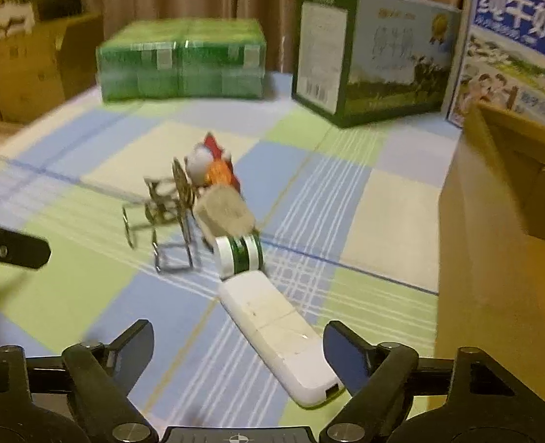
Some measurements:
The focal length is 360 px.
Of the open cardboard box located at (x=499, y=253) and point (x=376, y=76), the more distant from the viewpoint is point (x=376, y=76).
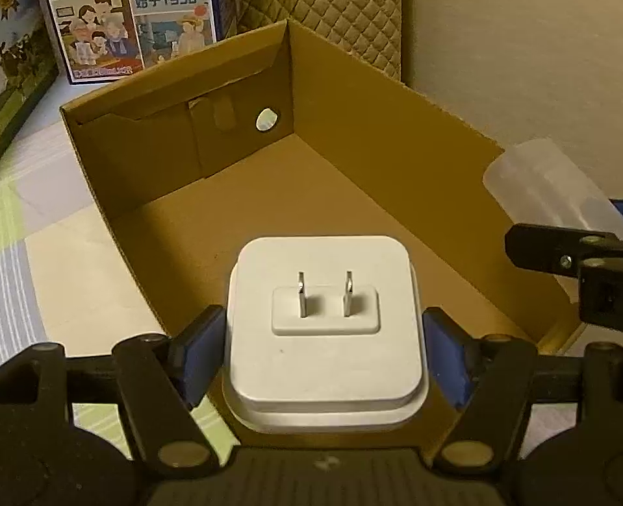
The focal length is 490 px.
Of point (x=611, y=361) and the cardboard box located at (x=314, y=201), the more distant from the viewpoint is the cardboard box located at (x=314, y=201).
